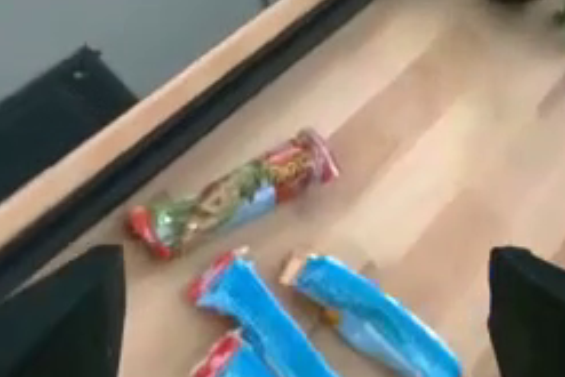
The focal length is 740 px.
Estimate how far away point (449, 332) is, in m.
0.457
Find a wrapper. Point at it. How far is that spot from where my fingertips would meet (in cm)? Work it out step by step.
Where the fingertips would meet: at (308, 278), depth ≈ 11.0 cm
Wrapper: at (170, 222), depth ≈ 41.8 cm
Ahead = object depth − fingertip depth = 41.8 − 11.0 = 30.8 cm
Right of the fingertips ≈ -4.9 cm
Down from the fingertips ≈ 2.3 cm
Total distance = √(ahead² + right² + down²) = √(30.8² + (-4.9)² + 2.3²) = 31.3 cm
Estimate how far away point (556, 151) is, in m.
0.539
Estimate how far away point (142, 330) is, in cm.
40.8
